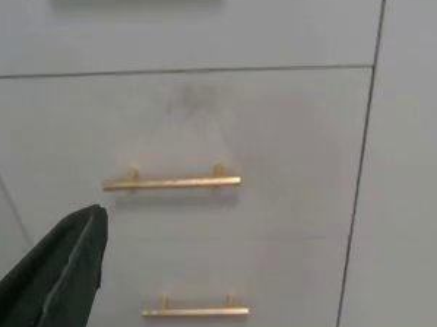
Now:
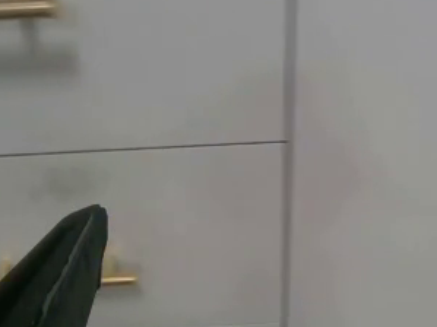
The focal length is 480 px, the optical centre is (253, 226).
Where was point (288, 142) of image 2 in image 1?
[374, 69]
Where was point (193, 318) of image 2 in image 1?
[273, 229]
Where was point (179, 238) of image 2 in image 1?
[273, 150]
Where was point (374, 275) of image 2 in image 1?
[427, 189]
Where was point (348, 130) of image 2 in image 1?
[418, 54]
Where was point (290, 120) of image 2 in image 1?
[374, 44]
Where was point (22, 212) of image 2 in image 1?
[156, 122]
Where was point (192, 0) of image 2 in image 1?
out of view
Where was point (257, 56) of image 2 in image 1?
out of view
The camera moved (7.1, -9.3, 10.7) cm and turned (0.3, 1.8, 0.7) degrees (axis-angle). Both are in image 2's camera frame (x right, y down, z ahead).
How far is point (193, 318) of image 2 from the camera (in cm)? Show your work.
Same point in image 1: (273, 229)
Lens distortion: small
Corrected for the turn = (273, 229) rotated by (-0.3, -1.8, -0.7) degrees = (258, 231)
Disparity in y = 231 - 318 = -87 px
Pixels from centre = 231 - 226 = 5 px
Depth = (focal length * move down - pixels from centre * move ahead) / disparity = (480 * (-9.3) - 5 * 10.7) / (-87) = (-4464 - 53.5) / (-87) = -4517.5 / (-87) = 51.9 cm
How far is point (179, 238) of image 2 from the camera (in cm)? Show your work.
Same point in image 1: (273, 150)
Lens distortion: small
Corrected for the turn = (273, 150) rotated by (-0.3, -1.8, -0.7) degrees = (257, 152)
Disparity in y = 152 - 238 = -86 px
Pixels from centre = 152 - 226 = -74 px
Depth = (focal length * move down - pixels from centre * move ahead) / disparity = (480 * (-9.3) - (-74) * 10.7) / (-86) = (-4464 - (-791.8)) / (-86) = -3672.2 / (-86) = 42.7 cm
